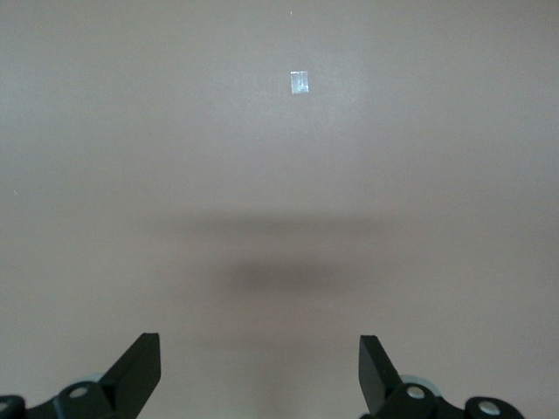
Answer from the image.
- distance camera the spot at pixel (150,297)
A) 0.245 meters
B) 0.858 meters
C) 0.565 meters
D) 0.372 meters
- C
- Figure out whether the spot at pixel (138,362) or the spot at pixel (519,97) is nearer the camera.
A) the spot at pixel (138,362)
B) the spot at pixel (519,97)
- A
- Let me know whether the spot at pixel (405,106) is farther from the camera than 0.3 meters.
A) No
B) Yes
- B
